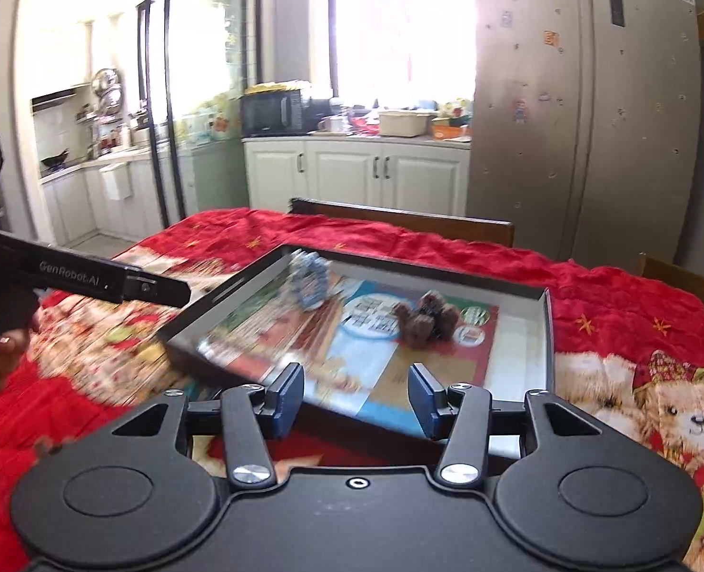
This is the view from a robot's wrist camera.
(1) From the camera's point of view, which is nearer: the spot at <223, 43> or the spot at <404, 336>?
Solution: the spot at <404, 336>
(2) Tell me how far into the scene the spot at <234, 278> sits, measured from the camera. Round it.
Solution: 37 centimetres
(3) The spot at <262, 399> — depth? Round it.
Solution: 9 centimetres
(4) How far does the camera sit from the spot at <304, 181>? Round it.
Solution: 193 centimetres
(5) How far from the camera would you say the spot at <555, 223> is? Round it.
Solution: 113 centimetres
(6) Need depth of the spot at <546, 214> from the camera. Round it.
Solution: 114 centimetres
